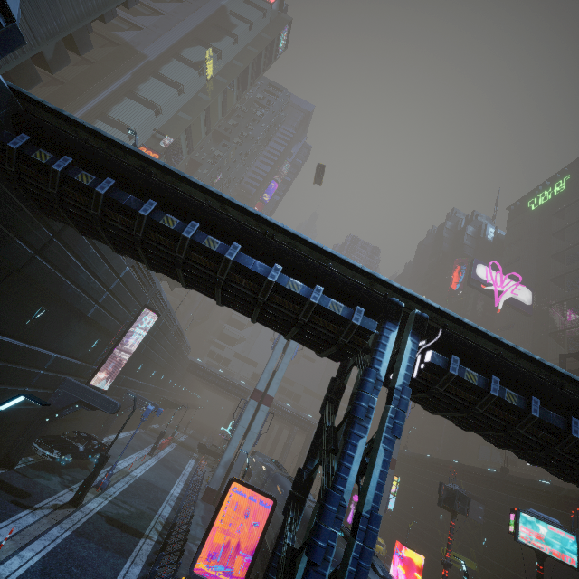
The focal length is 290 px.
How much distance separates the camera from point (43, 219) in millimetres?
10836

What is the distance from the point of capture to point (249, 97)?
7762cm

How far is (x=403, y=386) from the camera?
7832mm

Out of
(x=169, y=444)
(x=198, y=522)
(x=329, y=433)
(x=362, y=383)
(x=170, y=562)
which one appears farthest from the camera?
(x=169, y=444)

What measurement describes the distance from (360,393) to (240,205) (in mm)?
6119

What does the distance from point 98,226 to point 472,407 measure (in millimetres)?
12320

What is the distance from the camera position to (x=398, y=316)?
863 centimetres

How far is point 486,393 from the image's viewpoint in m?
8.37

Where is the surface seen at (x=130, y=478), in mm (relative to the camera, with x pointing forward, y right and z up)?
(22297, -12228, -14528)

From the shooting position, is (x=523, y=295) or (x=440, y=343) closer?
(x=440, y=343)

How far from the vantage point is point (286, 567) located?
6.89m

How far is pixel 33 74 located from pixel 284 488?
3609cm

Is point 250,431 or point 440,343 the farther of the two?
point 250,431

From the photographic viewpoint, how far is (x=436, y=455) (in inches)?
2392

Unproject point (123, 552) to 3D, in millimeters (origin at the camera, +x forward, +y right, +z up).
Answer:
(13328, -7643, -12099)

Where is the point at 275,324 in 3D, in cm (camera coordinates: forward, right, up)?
(944, -46, -114)

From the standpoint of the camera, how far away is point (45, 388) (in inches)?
643

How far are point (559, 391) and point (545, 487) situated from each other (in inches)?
1168

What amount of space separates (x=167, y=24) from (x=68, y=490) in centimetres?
6726

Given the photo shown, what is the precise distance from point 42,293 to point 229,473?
22.1 meters

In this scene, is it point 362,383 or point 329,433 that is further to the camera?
point 329,433

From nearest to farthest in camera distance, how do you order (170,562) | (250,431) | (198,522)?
(170,562) → (198,522) → (250,431)

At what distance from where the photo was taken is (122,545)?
13.8 m
